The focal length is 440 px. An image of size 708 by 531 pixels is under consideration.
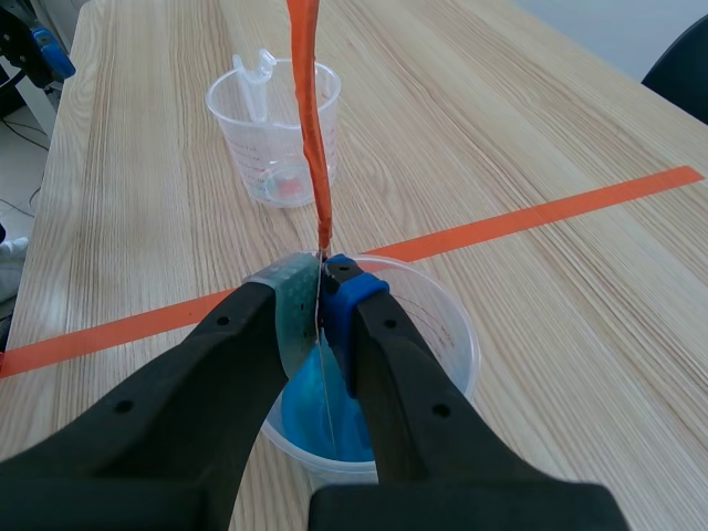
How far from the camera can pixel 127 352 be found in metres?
0.27

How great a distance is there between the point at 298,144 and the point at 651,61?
89.8 centimetres

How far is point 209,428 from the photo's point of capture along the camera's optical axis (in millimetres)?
77

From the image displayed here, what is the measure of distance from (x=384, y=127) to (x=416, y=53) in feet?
0.52

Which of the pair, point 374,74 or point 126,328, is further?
point 374,74

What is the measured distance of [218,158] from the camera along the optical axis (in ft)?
1.30

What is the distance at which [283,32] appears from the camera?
0.56 meters

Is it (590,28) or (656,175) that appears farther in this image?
(590,28)

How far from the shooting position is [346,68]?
1.633 feet

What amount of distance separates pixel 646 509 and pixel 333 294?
0.21 meters

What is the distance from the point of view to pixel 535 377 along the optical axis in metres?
0.25

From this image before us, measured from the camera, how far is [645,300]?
0.28 m

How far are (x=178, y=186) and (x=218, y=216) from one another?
0.06 metres

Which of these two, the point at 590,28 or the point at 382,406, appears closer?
the point at 382,406

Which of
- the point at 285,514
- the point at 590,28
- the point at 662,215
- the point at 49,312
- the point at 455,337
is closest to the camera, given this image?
the point at 285,514

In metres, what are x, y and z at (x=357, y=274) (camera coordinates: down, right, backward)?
(0.003, -0.001, -0.108)

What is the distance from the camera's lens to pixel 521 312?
28.0cm

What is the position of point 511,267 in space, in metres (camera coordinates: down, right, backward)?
(0.003, 0.105, -0.303)

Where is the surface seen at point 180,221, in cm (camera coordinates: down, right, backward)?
(-3.3, -14.5, -34.6)

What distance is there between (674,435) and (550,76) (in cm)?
38.2

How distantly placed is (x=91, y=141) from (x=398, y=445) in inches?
18.70

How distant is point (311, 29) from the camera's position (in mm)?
99

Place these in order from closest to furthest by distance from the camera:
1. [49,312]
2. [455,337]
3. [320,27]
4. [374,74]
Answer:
1. [455,337]
2. [49,312]
3. [374,74]
4. [320,27]
